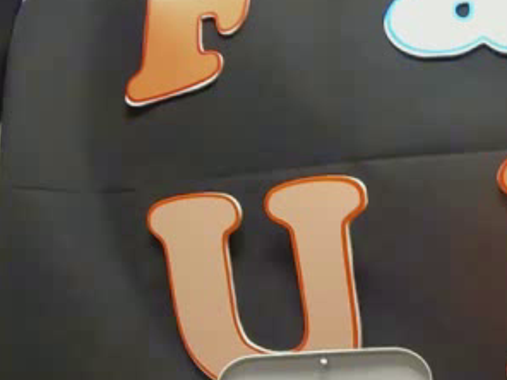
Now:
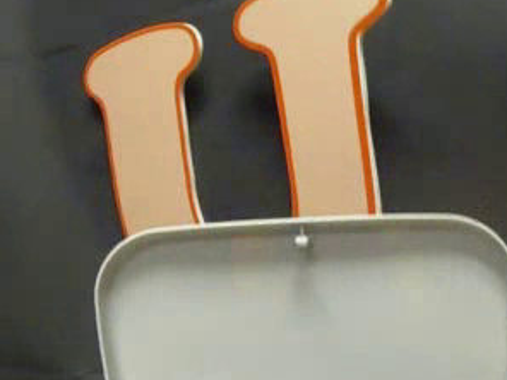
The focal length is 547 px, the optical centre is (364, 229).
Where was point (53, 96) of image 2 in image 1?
[117, 223]
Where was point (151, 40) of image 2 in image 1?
[202, 202]
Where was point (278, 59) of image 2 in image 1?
[295, 233]
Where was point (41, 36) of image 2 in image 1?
[103, 174]
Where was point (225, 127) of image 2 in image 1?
[257, 267]
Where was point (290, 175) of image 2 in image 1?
[303, 309]
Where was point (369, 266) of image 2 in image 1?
[355, 372]
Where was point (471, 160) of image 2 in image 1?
[416, 296]
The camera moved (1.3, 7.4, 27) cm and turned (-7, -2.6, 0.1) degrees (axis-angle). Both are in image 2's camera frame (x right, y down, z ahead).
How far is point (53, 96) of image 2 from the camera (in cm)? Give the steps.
Match in image 1: (117, 223)
Lens distortion: too large to triangulate
Depth by eye ≈ 54.8 cm
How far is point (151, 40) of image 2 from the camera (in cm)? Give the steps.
Match in image 1: (202, 202)
Lens distortion: too large to triangulate
Depth by eye ≈ 50.7 cm
